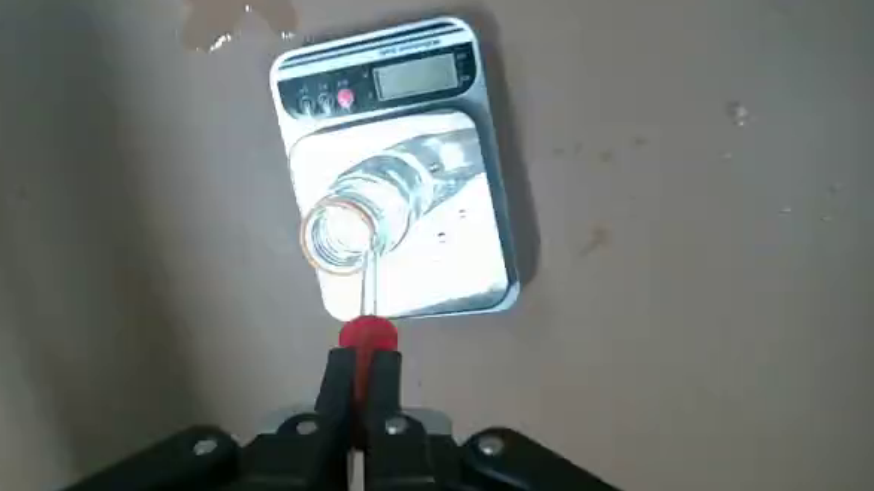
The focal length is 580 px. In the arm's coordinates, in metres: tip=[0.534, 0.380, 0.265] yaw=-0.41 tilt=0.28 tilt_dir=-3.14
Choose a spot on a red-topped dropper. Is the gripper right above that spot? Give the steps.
Red-topped dropper: at (364, 337)
Where the gripper would land: (477, 181)
Offset right in the image: about -0.003 m
Offset up in the image: about 0.009 m (as if seen from straight overhead; perspective puts the point's pixel below the landing spot)
Image right, in the arm's axes = (cos(yaw), sin(yaw)) = (cos(-0.41), sin(-0.41)) = (0.917, -0.399)
Image up, in the arm's axes = (-sin(yaw), cos(yaw)) = (0.399, 0.917)
Move = offset right * image right + offset up * image up = -0.003 * (0.917, -0.399) + 0.009 * (0.399, 0.917) = (0.001, 0.009) m
Target = tip + move = (0.534, 0.380) + (0.001, 0.009) = (0.535, 0.389) m
Distance to move = sqrt(0.001^2 + 0.009^2) = 0.009 m
Lined up (within 0.02 m)? 0.009 < 0.02, so yes
